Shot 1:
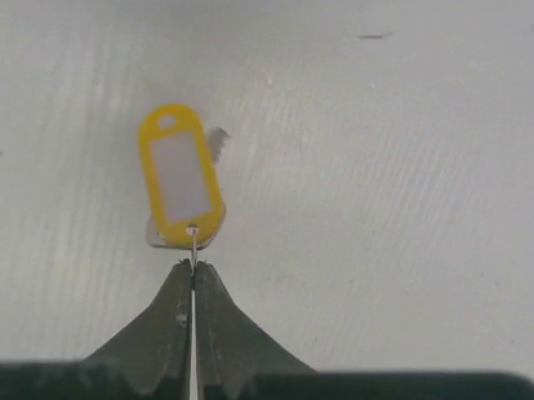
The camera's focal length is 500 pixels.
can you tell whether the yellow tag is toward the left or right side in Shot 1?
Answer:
Left.
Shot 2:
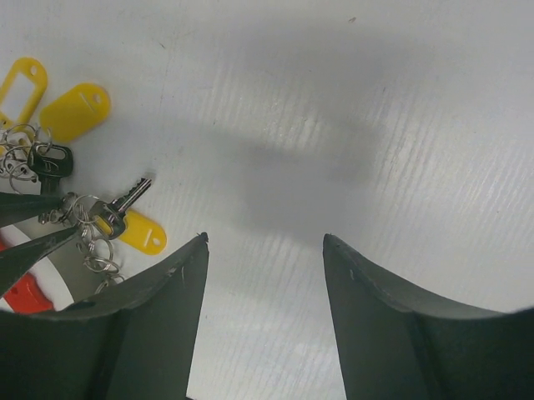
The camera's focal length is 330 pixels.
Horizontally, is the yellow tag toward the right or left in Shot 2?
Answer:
Left.
